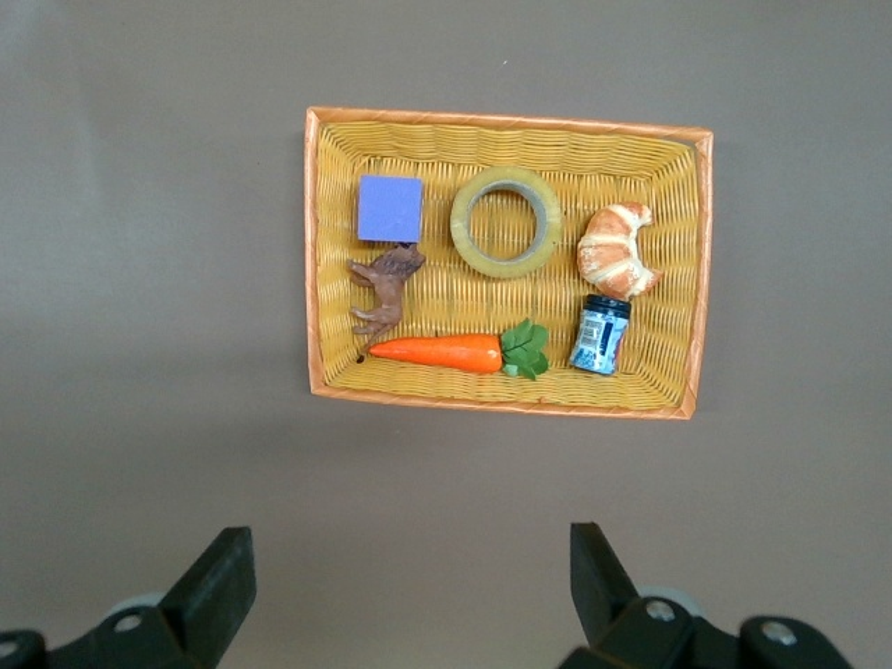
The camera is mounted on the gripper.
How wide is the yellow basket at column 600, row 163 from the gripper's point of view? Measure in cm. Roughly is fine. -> 39 centimeters.
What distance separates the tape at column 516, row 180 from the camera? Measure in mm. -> 533 millimeters.
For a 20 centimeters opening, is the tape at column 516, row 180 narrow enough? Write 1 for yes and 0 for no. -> 1
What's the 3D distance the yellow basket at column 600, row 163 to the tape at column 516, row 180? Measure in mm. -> 94 millimeters.
